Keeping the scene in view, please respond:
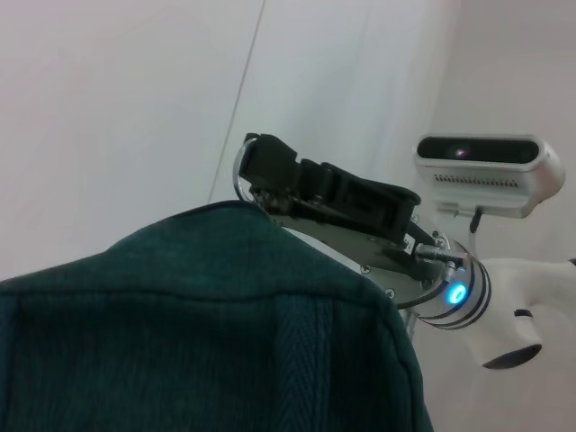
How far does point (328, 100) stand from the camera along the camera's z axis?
1008 mm

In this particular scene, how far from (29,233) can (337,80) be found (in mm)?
673

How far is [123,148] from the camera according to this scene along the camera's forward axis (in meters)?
0.58

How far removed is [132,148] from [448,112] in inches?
54.30

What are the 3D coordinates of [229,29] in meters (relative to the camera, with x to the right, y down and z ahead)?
(-0.065, -0.238, 0.693)

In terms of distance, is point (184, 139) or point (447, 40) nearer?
point (184, 139)

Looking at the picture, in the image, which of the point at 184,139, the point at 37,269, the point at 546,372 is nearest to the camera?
the point at 37,269

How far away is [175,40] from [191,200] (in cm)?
20.1

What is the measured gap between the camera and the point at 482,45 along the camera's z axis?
5.660 feet

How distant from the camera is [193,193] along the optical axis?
711 millimetres

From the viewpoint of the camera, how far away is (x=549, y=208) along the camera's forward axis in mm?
1627

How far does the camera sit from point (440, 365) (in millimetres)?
1625

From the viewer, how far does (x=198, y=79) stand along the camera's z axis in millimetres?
662

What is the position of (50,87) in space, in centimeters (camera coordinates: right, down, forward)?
(-20.3, -11.5, 48.7)

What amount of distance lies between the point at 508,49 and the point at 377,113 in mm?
689

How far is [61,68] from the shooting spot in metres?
0.49

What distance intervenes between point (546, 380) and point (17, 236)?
4.667ft

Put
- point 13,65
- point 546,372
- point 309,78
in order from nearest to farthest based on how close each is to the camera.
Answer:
point 13,65 → point 309,78 → point 546,372

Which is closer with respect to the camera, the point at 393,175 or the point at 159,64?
the point at 159,64

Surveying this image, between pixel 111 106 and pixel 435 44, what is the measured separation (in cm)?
121.8

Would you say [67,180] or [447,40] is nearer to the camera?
[67,180]

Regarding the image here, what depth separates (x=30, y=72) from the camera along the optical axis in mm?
466

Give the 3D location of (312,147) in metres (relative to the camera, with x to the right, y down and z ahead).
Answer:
(0.056, -0.130, 0.998)
